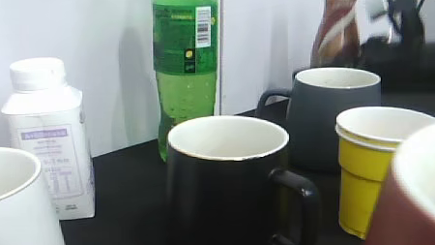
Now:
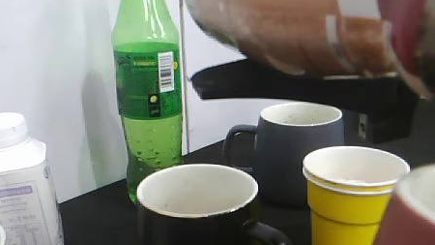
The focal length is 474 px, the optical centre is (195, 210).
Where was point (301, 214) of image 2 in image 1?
[331, 179]
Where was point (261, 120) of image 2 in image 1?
[295, 83]
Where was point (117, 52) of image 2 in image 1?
[156, 6]
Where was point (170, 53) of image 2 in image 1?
[208, 8]
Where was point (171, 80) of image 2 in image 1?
[208, 36]
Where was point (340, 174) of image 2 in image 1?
[374, 131]
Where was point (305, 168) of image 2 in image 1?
[338, 125]
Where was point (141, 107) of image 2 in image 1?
[177, 62]
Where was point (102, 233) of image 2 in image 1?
[132, 186]
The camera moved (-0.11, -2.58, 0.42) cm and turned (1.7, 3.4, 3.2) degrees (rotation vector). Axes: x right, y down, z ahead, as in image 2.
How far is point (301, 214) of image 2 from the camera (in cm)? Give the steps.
Match in image 1: (331, 179)
Lens distortion: small
Corrected for the turn = (331, 179) rotated by (-1.7, -3.4, -3.2) degrees = (299, 187)
Parallax in y = 187 - 214 = -27 px
Pixels from centre = 187 - 210 = -23 px
Depth = (focal length * move down - pixels from centre * move ahead) / parallax = (474 * (-2.58) - (-23) * 0.42) / (-27) = (-1222.92 - (-9.66)) / (-27) = -1213.26 / (-27) = 44.9 cm
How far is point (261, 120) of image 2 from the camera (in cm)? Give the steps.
Match in image 1: (295, 83)
Lens distortion: small
Corrected for the turn = (295, 83) rotated by (-1.7, -3.4, -3.2) degrees = (259, 95)
Parallax in y = 95 - 120 = -25 px
Pixels from centre = 95 - 210 = -115 px
Depth = (focal length * move down - pixels from centre * move ahead) / parallax = (474 * (-2.58) - (-115) * 0.42) / (-25) = (-1222.92 - (-48.3)) / (-25) = -1174.62 / (-25) = 47.0 cm
